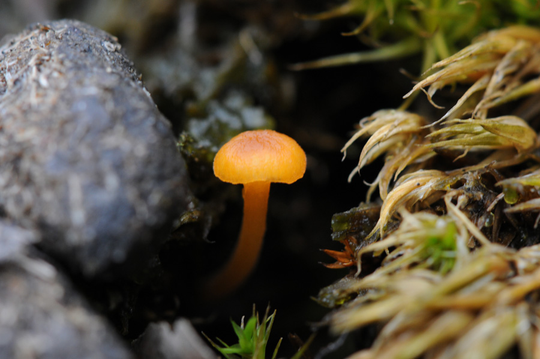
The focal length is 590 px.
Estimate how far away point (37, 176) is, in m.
0.050
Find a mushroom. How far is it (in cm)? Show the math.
Pixel: (256, 180)
Opposite edges: (225, 295), (270, 129)
Apparent span = sqrt((270 - 225)**2 + (295 - 129)**2) = 172 px
True span ~ 1.8 cm
Distance = focal length * true span / apparent span = 590 * 1.8 / 172 = 6.2 cm
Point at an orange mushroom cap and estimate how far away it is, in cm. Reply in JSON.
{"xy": [260, 158], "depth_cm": 5.9}
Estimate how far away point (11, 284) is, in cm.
4.8
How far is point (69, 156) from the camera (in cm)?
5.0
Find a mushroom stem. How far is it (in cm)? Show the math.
Pixel: (243, 242)
Opposite edges: (222, 296), (266, 182)
Apparent span = sqrt((266 - 222)**2 + (296 - 182)**2) = 122 px
True span ~ 1.5 cm
Distance = focal length * true span / apparent span = 590 * 1.5 / 122 = 7.3 cm
